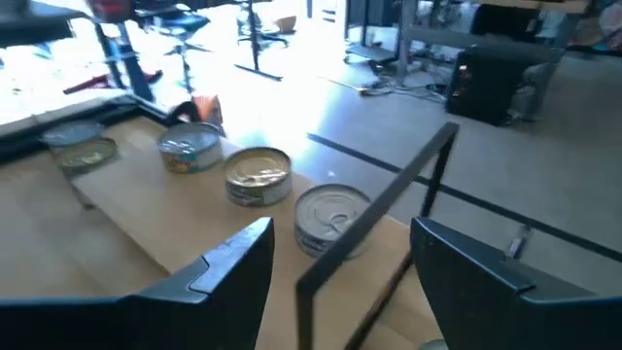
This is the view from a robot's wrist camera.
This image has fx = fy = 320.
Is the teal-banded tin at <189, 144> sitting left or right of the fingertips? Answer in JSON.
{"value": "left"}
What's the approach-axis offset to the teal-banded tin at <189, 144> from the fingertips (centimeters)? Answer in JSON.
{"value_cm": 31.8}
